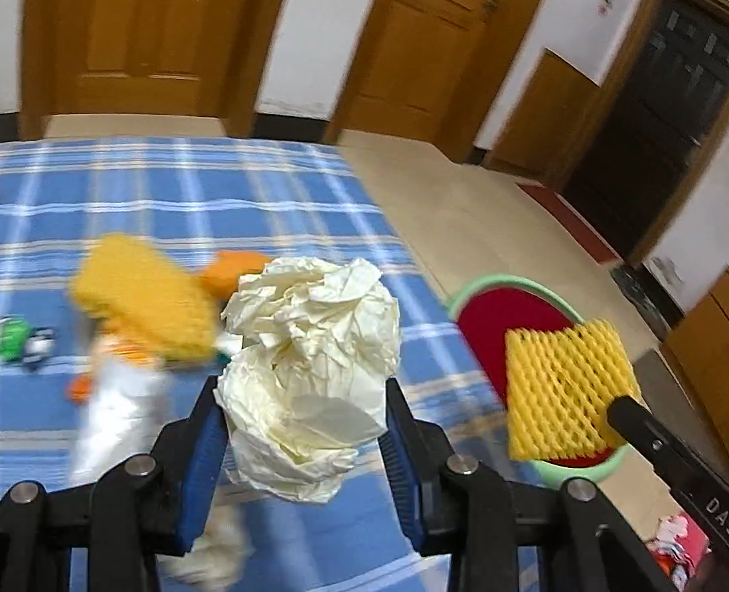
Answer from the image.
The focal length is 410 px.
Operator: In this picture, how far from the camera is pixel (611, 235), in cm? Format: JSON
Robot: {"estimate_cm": 246.3}
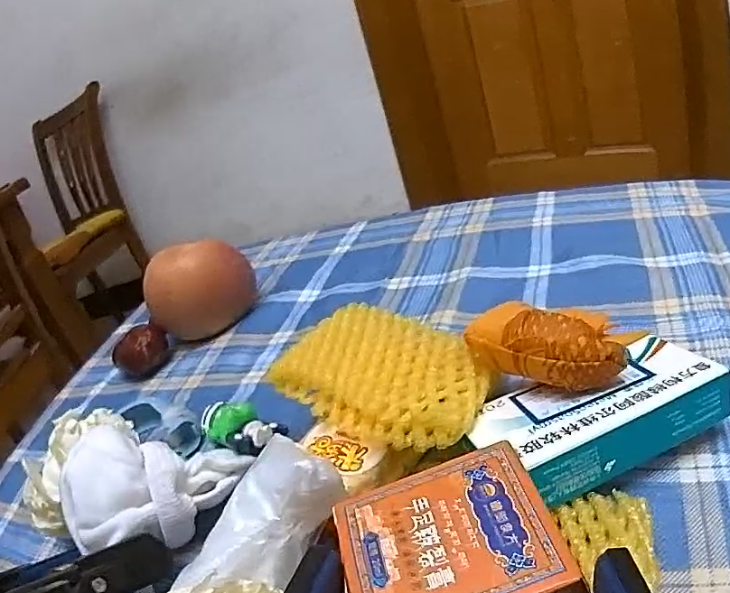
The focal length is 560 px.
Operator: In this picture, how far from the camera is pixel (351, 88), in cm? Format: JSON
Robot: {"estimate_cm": 154.8}
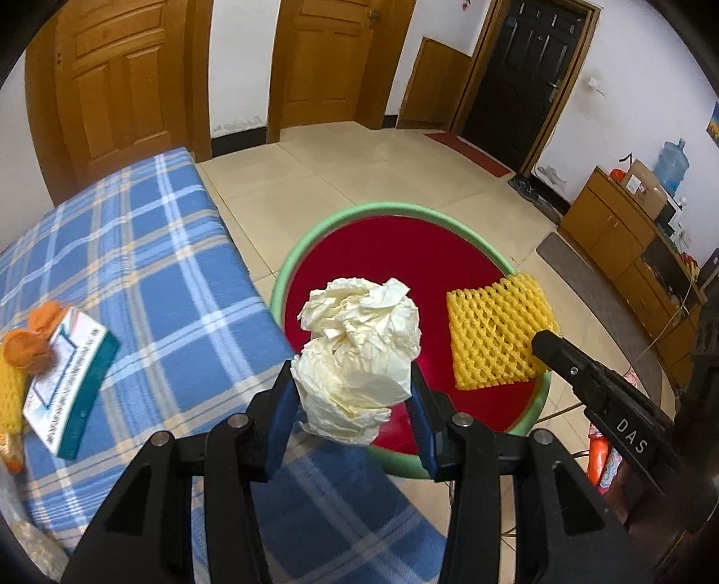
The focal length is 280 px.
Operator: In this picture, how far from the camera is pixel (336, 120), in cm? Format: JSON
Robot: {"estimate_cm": 184.7}
